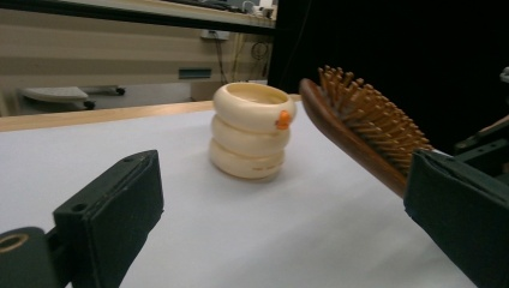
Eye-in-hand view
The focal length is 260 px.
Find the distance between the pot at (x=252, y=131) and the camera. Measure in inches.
11.5 inches

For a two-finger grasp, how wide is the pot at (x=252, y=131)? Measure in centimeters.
9.4 centimeters

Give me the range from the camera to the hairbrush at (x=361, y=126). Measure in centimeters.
18.6 centimeters

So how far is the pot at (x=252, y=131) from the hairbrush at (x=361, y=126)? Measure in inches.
5.2 inches

